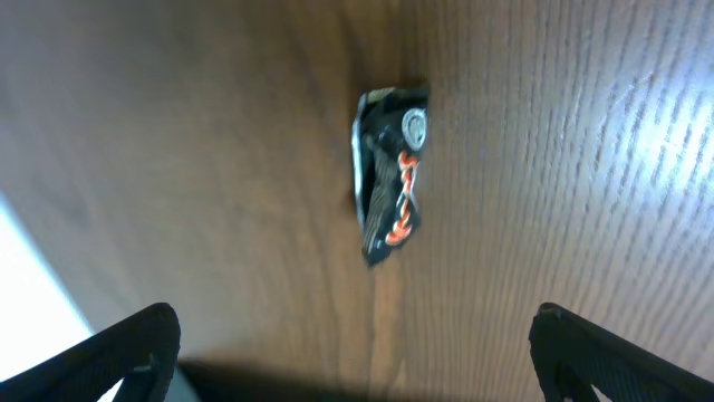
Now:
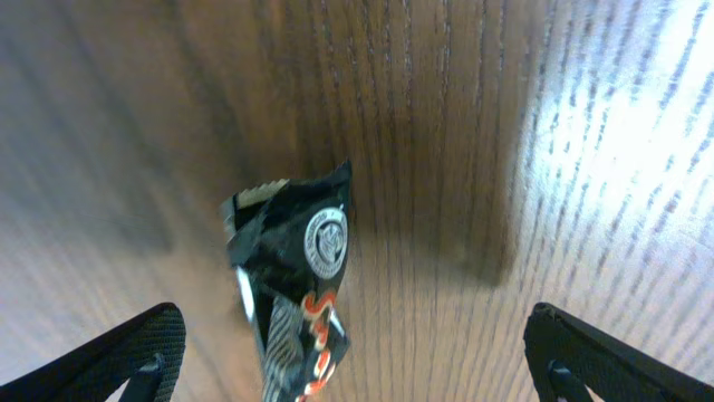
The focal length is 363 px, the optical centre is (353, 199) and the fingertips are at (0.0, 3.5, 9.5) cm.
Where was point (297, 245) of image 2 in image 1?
[398, 124]
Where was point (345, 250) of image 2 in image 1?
[424, 136]
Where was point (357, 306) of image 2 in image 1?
[428, 196]
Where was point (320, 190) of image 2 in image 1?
[411, 101]
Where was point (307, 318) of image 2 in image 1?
[400, 168]
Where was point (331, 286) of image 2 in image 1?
[416, 154]
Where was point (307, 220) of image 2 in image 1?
[403, 113]
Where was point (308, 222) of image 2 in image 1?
[404, 114]
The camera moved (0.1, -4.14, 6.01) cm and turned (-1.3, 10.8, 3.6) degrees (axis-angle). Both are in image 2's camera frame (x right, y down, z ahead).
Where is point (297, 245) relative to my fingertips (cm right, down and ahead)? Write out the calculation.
Same point in image 1: (398, 124)
Lens distortion: small
Corrected for the turn = (398, 124) rotated by (1.3, -10.8, -3.6) degrees = (324, 115)
Parallax in y = 115 - 245 = -130 px
Pixels from centre = 115 - 199 = -84 px
Depth = (focal length · move down - pixels from centre · move ahead) / parallax = (363 · (-4.14) - (-84) · 6.01) / (-130) = (-1502.82 - (-504.84)) / (-130) = -997.98 / (-130) = 7.7 cm
Right of the camera = (x - centre x) · depth / focal length = (297 - 353) · 7.7 / 363 = -1.2 cm
Down from the camera = (y - centre y) · depth / focal length = (245 - 199) · 7.7 / 363 = 1.0 cm
Offset = (right, down, depth) - fingertips = (-1.2, 1.0, 7.7) - (0.0, 3.5, 9.5) = (-1.2, -2.5, -1.8) cm
Would closing now pinch that exact spot? no
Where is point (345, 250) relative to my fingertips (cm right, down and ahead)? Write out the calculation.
Same point in image 1: (424, 136)
Lens distortion: small
Corrected for the turn = (424, 136) rotated by (1.3, -10.8, -3.6) degrees = (351, 127)
Parallax in y = 127 - 250 = -123 px
Pixels from centre = 127 - 199 = -72 px
Depth = (focal length · move down - pixels from centre · move ahead) / parallax = (363 · (-4.14) - (-72) · 6.01) / (-123) = (-1502.82 - (-432.72)) / (-123) = -1070.1 / (-123) = 8.7 cm
Right of the camera = (x - centre x) · depth / focal length = (345 - 353) · 8.7 / 363 = -0.2 cm
Down from the camera = (y - centre y) · depth / focal length = (250 - 199) · 8.7 / 363 = 1.2 cm
Offset = (right, down, depth) - fingertips = (-0.2, 1.2, 8.7) - (0.0, 3.5, 9.5) = (-0.2, -2.3, -0.8) cm
Would closing now pinch that exact spot? no
